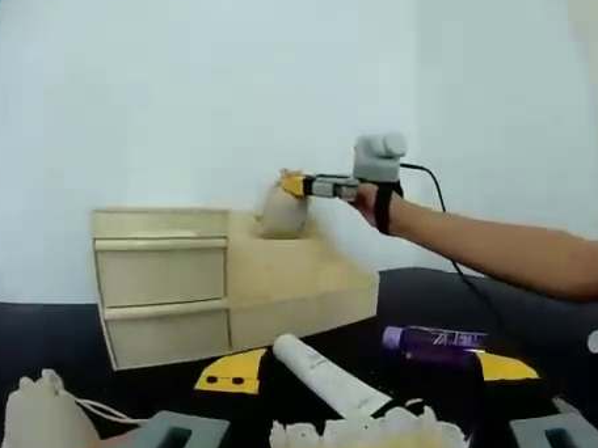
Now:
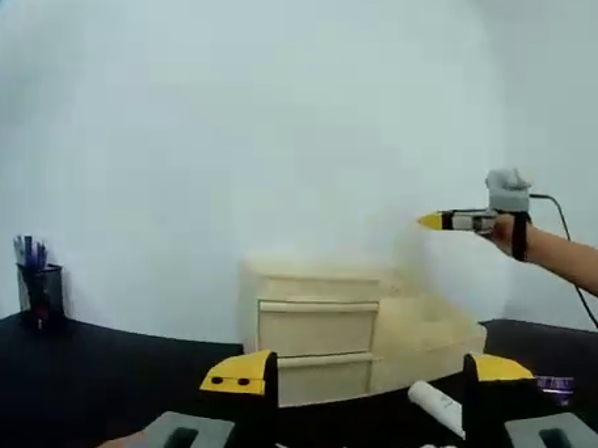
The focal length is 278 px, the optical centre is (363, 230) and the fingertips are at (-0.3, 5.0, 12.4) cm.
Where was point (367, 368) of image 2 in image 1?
[226, 320]
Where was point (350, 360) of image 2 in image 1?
[201, 310]
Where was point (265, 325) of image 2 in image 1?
[102, 269]
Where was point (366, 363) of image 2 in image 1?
[222, 313]
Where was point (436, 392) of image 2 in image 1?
[305, 348]
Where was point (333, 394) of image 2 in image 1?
[183, 353]
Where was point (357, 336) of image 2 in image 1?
[208, 279]
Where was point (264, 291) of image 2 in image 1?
[98, 228]
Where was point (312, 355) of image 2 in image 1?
[156, 304]
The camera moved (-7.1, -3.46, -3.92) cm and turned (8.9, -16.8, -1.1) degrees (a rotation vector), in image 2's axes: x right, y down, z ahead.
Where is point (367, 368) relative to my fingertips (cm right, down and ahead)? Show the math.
Match in image 1: (226, 320)
Lens distortion: too large to triangulate
Depth ≈ 29.2 cm
Right of the camera ≈ 0.5 cm
Down from the camera ≈ 16.0 cm
Offset = (right, down, depth) - fingertips = (0.5, 16.0, 29.2) - (-0.3, 5.0, 12.4) = (0.8, 11.0, 16.8) cm
Would closing now pinch that exact spot? no
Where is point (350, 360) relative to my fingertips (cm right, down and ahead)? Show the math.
Match in image 1: (201, 310)
Lens distortion: too large to triangulate
Depth ≈ 28.0 cm
Right of the camera ≈ -1.4 cm
Down from the camera ≈ 14.3 cm
Offset = (right, down, depth) - fingertips = (-1.4, 14.3, 28.0) - (-0.3, 5.0, 12.4) = (-1.1, 9.3, 15.6) cm
Would closing now pinch that exact spot? no
